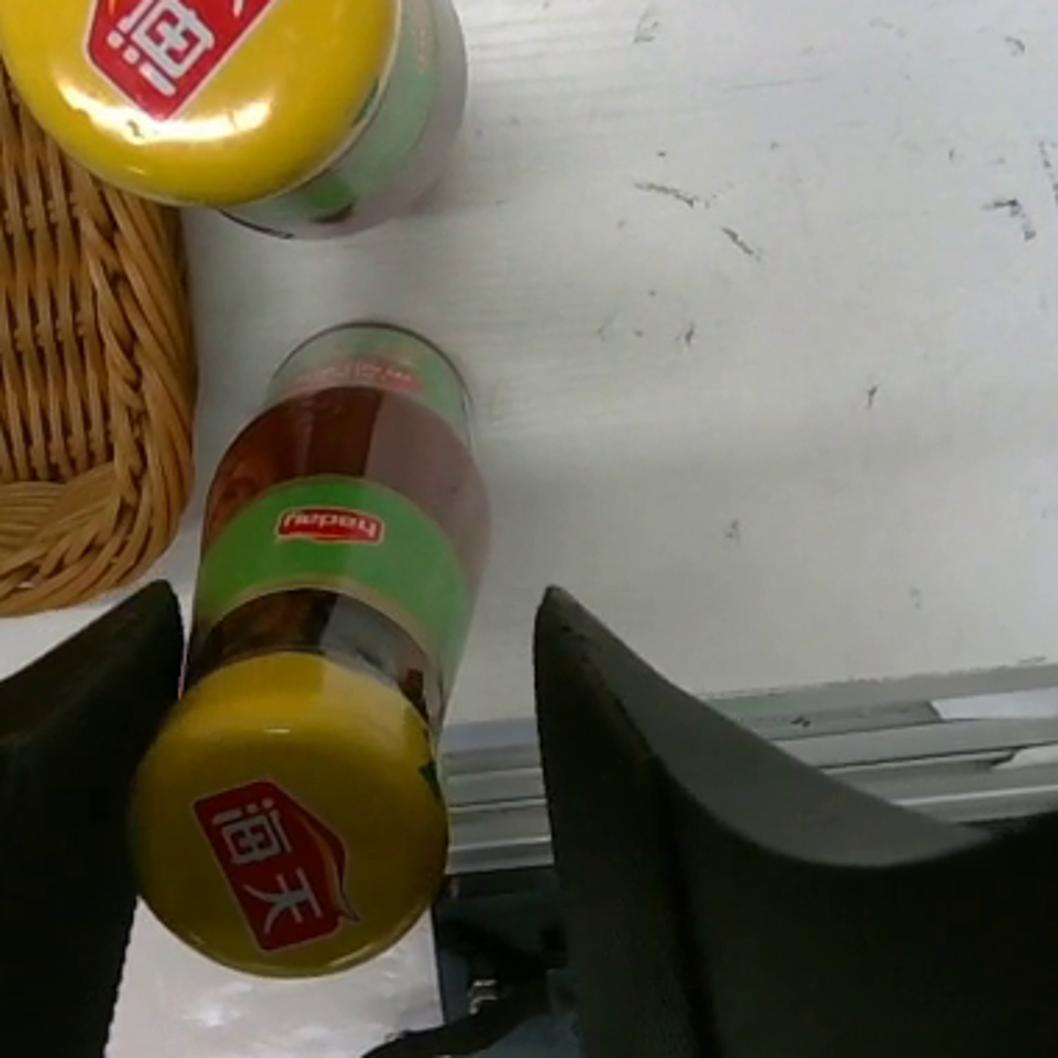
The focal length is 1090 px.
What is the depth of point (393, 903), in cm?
11.0
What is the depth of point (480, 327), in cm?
28.0
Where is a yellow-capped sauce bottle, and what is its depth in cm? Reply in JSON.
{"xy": [285, 822], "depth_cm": 10.7}
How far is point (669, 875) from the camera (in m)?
0.080
